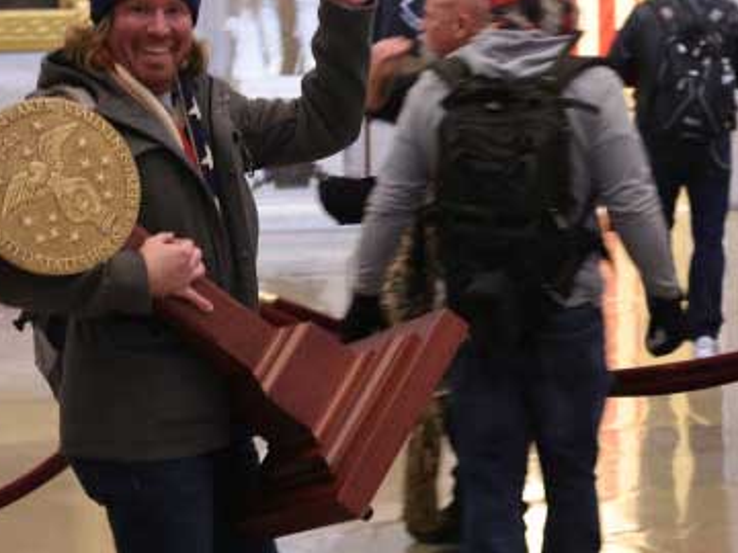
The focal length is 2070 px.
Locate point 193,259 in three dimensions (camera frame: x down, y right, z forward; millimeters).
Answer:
(-30, -300, 3525)

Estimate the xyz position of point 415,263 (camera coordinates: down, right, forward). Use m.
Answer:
(-0.03, 0.12, 5.27)

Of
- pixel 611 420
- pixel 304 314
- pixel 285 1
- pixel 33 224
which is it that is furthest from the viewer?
pixel 285 1

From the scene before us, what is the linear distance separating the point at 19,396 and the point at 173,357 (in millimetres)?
5254

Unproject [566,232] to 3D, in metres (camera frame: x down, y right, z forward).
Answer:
(-0.10, 0.45, 4.77)

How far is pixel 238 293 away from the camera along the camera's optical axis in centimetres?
385

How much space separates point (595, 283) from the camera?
4.92 m

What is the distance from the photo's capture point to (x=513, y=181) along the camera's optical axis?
4.76m

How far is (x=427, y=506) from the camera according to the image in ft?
19.7

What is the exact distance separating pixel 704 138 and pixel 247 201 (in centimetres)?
531

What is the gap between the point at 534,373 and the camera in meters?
4.89

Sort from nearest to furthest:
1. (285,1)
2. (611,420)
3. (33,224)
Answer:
1. (33,224)
2. (611,420)
3. (285,1)

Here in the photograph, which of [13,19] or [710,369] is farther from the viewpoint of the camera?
[13,19]

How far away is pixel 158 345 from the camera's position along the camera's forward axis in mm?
3670

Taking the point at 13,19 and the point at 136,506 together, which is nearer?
the point at 136,506

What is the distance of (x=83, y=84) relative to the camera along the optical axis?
3.67 m

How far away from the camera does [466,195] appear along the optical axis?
4.80m

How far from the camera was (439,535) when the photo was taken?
609 cm

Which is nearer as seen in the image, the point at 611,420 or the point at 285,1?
the point at 611,420

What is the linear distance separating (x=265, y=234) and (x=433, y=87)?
1050 centimetres

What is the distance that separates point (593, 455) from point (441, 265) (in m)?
0.59

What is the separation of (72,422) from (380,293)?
1.41 meters

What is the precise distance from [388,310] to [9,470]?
2600 mm
